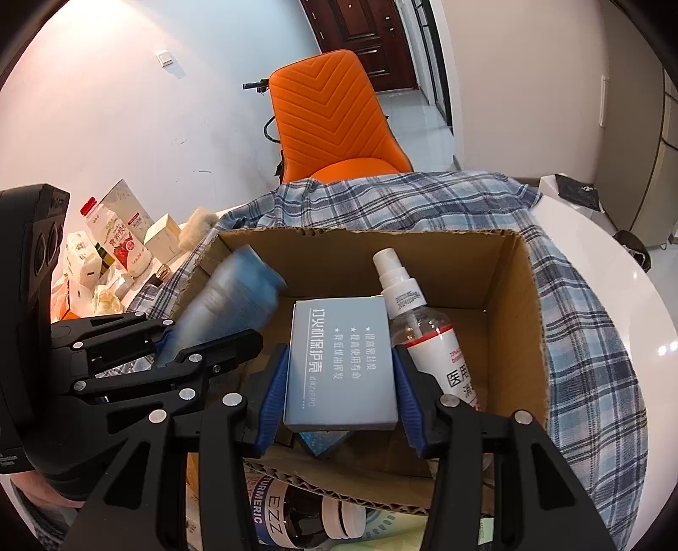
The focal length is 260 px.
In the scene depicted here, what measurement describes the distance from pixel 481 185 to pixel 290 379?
0.283m

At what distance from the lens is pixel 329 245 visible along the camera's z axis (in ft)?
0.517

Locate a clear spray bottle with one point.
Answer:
(407, 313)

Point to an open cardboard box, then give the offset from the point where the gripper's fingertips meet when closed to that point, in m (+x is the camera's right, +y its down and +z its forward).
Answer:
(360, 237), offset (0.012, -0.062, 0.016)

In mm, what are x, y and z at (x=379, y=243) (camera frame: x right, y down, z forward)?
(24, -23, 145)

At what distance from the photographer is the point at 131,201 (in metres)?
0.395

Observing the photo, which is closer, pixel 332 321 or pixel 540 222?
pixel 332 321

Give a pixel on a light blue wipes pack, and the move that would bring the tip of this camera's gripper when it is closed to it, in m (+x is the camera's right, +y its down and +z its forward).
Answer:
[228,296], offset (-0.060, -0.029, 0.003)

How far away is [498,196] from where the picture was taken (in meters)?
0.243

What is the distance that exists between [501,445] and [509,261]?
103 mm

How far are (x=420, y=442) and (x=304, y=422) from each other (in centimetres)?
4.8

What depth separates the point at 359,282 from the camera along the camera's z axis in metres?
0.184

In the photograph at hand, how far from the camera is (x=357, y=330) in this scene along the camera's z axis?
11.6 cm

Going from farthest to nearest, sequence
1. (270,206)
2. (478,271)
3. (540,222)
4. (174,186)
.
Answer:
(174,186)
(270,206)
(540,222)
(478,271)

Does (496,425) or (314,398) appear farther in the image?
(314,398)

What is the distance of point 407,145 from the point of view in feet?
6.242

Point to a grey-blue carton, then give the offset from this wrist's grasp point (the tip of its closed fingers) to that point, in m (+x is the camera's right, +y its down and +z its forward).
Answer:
(339,360), offset (-0.001, -0.004, -0.021)

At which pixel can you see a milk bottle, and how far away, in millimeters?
[118,242], 356 millimeters

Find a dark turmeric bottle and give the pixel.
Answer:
[297, 521]

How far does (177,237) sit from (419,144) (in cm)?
204.6

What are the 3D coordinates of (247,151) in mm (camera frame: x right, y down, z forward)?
(-564, -824, 1409)

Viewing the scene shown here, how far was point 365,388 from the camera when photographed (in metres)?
0.099

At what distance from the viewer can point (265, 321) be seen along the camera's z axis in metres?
0.154
